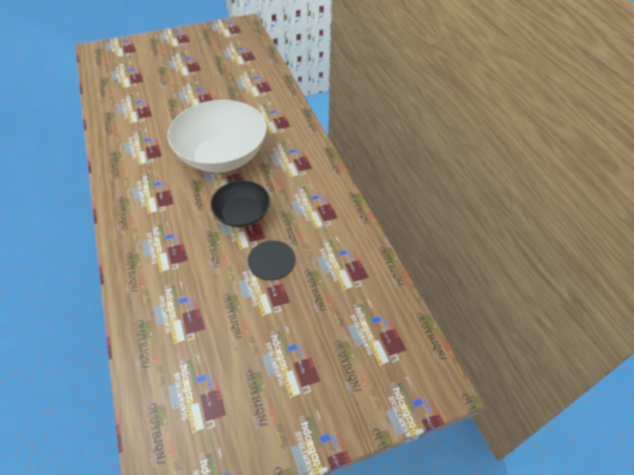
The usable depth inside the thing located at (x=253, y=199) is 29 mm.
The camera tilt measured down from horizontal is 52 deg.
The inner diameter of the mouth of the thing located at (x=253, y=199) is 114 mm.
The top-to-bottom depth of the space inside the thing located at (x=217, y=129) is 67 mm.
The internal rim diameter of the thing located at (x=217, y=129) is 208 mm.
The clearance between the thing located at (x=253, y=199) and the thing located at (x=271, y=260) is 40 mm.
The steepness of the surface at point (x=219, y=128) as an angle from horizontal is 45 deg.
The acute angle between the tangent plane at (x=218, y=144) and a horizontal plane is 0 deg.
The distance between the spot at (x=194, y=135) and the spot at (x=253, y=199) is 241 mm.
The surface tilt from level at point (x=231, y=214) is 0 deg.
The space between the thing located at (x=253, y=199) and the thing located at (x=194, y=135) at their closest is 33 mm.
